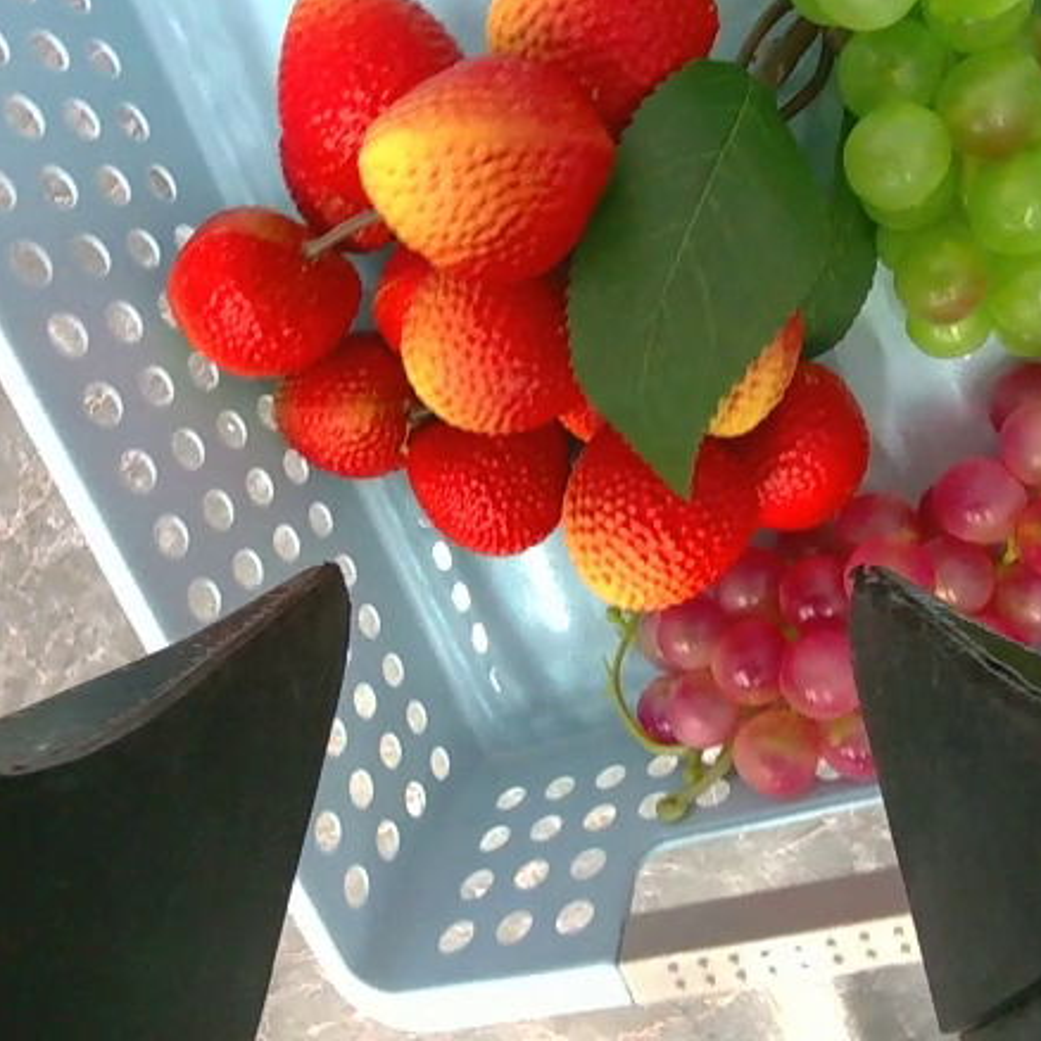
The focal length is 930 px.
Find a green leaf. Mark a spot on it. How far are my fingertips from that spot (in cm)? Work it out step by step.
Where the fingertips would meet: at (594, 578), depth ≈ 14.9 cm
Green leaf: at (697, 257), depth ≈ 14.8 cm
Forward = object depth − fingertip depth = 14.8 − 14.9 = -0.1 cm
Right of the fingertips ≈ 1.6 cm
Down from the fingertips ≈ -5.1 cm
Total distance = √(forward² + right² + down²) = √((-0.1)² + 1.6² + (-5.1)²) = 5.3 cm
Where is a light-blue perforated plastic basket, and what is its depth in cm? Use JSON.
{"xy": [60, 65], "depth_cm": 19.9}
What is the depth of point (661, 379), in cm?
15.4
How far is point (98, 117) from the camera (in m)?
0.203
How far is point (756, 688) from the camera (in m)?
0.201
